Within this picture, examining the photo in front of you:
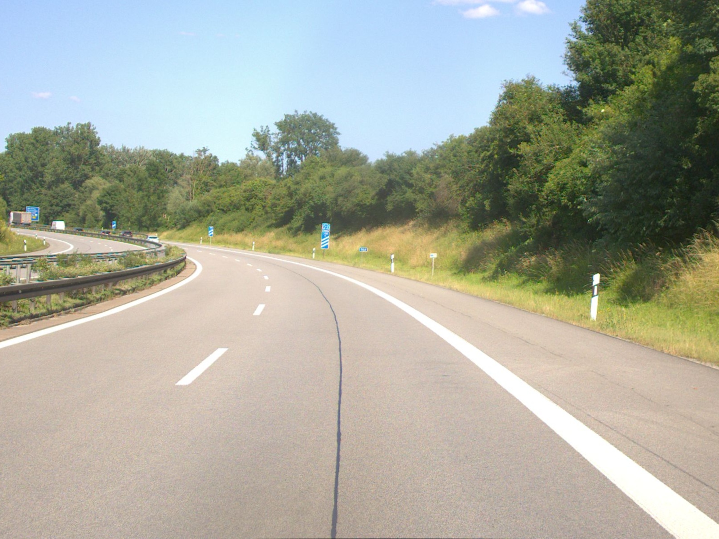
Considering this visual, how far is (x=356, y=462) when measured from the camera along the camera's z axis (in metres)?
10.9

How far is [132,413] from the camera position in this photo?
14156mm

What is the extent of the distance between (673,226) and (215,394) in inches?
1242

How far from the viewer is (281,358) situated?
20760 mm

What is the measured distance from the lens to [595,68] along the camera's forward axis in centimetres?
6427

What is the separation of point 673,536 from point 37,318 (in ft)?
78.5

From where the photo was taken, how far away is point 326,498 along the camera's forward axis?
946 cm

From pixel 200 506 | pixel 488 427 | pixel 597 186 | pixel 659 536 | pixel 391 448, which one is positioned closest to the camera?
pixel 659 536

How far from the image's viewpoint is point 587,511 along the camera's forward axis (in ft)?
29.0

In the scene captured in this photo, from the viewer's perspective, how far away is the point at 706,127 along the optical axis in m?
42.6

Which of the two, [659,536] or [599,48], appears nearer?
[659,536]

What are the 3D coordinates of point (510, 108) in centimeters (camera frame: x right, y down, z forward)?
(676, -717, 6889)

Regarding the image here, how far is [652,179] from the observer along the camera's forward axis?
1797 inches

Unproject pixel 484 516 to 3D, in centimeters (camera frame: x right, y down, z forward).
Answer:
(70, 138, 863)

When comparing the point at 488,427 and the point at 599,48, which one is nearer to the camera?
the point at 488,427

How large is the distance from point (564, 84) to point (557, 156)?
32.0ft

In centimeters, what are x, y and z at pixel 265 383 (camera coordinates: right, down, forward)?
(-104, 126, 1718)

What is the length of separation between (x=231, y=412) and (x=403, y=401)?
1.91 m

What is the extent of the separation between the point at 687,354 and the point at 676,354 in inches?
10.5

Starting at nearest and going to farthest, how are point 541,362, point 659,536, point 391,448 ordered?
point 659,536 → point 391,448 → point 541,362

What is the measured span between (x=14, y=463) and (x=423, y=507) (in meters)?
3.35

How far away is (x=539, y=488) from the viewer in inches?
382
